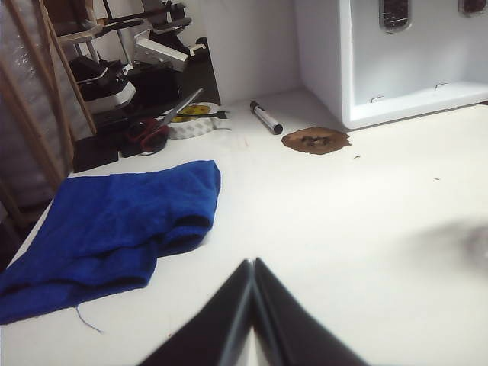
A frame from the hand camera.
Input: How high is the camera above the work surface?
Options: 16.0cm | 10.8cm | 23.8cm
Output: 23.8cm
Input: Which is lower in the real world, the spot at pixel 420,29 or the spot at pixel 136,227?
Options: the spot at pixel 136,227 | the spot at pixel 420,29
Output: the spot at pixel 136,227
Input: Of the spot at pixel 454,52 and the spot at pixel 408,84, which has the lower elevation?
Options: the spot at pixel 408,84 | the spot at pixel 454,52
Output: the spot at pixel 408,84
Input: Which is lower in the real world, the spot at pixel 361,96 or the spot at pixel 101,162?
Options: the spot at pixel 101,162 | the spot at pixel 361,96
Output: the spot at pixel 101,162
